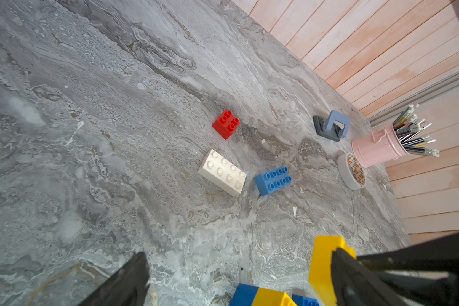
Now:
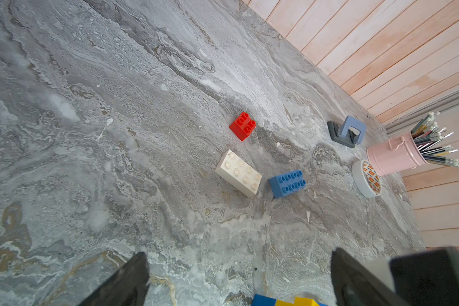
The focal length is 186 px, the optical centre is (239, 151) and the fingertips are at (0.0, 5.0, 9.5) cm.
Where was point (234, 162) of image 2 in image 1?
[217, 162]
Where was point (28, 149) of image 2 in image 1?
out of view
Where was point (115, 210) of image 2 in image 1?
[89, 219]
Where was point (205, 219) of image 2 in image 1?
[188, 222]
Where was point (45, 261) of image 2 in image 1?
[10, 279]
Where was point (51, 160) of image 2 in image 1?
[13, 170]
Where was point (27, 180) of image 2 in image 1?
out of view
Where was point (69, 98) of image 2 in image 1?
[33, 100]
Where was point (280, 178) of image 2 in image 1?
[266, 175]
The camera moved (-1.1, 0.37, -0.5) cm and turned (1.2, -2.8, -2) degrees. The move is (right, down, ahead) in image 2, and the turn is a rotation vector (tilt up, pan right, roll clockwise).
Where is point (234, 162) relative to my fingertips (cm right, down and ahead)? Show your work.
Match in image 1: (217, 162)
Lens distortion: small
Corrected for the turn = (217, 162) rotated by (-1.2, 2.8, 2) degrees = (226, 165)
Shift in x = 226 - 234 = -8 px, too small to triangulate
Depth by eye ≈ 25.9 cm
Right of the camera ≈ -0.8 cm
Down from the camera ≈ 1.4 cm
From the fingertips = (right, down, depth) - fingertips = (-0.8, 1.4, 25.9) - (0.0, 5.0, 9.5) = (-0.8, -3.6, 16.4) cm
If I closed now, would that point be between the fingertips? no
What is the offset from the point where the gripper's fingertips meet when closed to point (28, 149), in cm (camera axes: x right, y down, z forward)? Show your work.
Match in image 1: out of view, so can't triangulate
Depth by eye ≈ 16.4 cm
Right of the camera = (x - centre x) × depth / focal length = (28 - 239) × 16.4 / 186 = -18.6 cm
Down from the camera = (y - centre y) × depth / focal length = (149 - 151) × 16.4 / 186 = -0.2 cm
From the fingertips = (right, down, depth) - fingertips = (-18.6, -0.2, 16.4) - (0.0, 5.0, 9.5) = (-18.6, -5.2, 6.9) cm
If I closed now, would that point be between the fingertips? no
